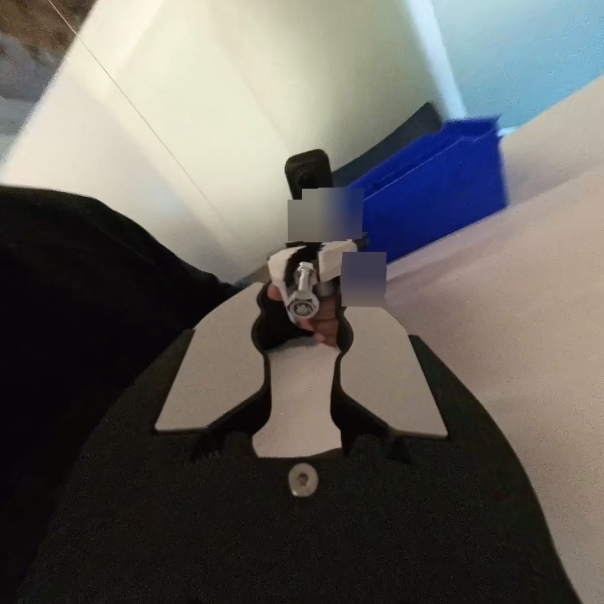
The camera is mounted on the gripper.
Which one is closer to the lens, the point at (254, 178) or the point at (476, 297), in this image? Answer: Pretty sure it's the point at (476, 297).
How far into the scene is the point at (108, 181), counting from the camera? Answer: The camera is 1.35 m from the point at (108, 181).
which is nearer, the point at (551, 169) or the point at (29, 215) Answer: The point at (29, 215) is the nearer one.
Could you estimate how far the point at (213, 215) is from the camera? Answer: About 1.38 m from the camera.
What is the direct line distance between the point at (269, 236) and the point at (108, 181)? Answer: Straight line: 0.90 m.
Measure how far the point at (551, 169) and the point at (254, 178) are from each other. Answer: It comes to 1.19 m.
